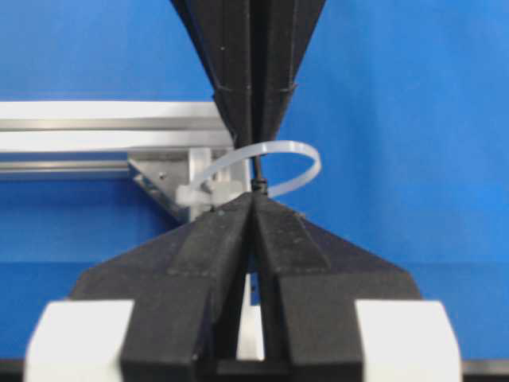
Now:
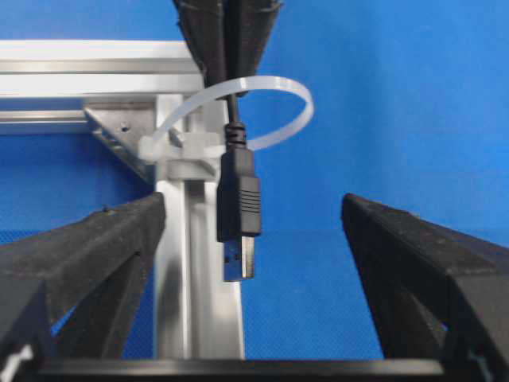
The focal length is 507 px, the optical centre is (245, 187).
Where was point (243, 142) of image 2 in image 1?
[266, 193]
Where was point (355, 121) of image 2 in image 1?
[356, 168]
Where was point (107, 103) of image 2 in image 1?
[147, 155]
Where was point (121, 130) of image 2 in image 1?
[159, 177]
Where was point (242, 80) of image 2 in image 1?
[264, 144]
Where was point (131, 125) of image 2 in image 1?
[168, 174]
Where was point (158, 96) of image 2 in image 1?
[190, 150]
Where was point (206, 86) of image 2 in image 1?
[236, 148]
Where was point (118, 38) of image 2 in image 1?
[152, 96]
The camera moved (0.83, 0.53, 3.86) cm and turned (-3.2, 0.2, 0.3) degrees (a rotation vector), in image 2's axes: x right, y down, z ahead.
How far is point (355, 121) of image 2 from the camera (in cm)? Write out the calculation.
Same point in image 1: (356, 168)
Lens distortion: small
Corrected for the turn = (356, 168) rotated by (3.2, -0.2, -0.3) degrees = (354, 139)
Parallax in y = 139 − 121 = 18 px
Pixels from centre = 139 − 187 = -48 px
Depth = (focal length × move down − pixels from centre × move ahead) / parallax = (507 × 0.53 − (-48) × 3.86) / 18 = (268.71 − (-185.28)) / 18 = 453.99 / 18 = 25.2 cm
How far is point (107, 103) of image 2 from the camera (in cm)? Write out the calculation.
Same point in image 1: (147, 155)
Lens distortion: small
Corrected for the turn = (147, 155) rotated by (3.2, -0.2, -0.3) degrees = (144, 127)
Parallax in x = 144 − 107 = 37 px
Pixels from centre = 144 − 245 = -101 px
Depth = (focal length × move right − pixels from centre × move ahead) / parallax = (507 × 0.83 − (-101) × 3.86) / 37 = (420.81 − (-389.86)) / 37 = 810.67 / 37 = 21.9 cm
